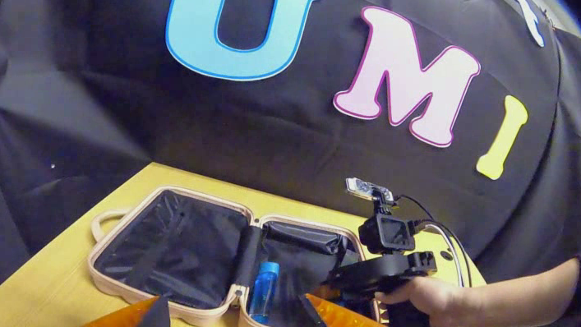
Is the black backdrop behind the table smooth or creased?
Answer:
The black backdrop has visible creases and folds in it.
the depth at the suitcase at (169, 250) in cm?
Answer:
40.6
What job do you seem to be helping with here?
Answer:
It looks like items are being packed into or taken out of an open case.
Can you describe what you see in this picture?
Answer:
An open pale pink case with a black lining sits on a light wooden table with a blue bottle inside, while a hand at the right holds a black device with a camera on it, in front of a black backdrop with large colourful letters.
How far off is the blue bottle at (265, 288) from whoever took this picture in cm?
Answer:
41.4
